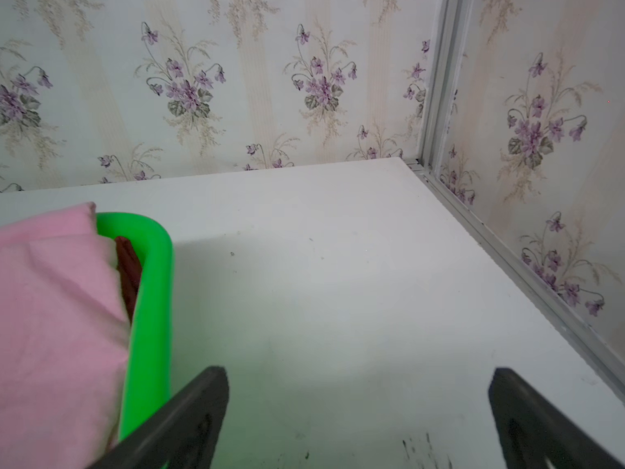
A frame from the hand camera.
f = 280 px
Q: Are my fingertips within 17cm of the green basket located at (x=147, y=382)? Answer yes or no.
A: yes
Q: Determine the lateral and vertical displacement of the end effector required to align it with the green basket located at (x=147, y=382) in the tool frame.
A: left 8.8cm, down 2.1cm
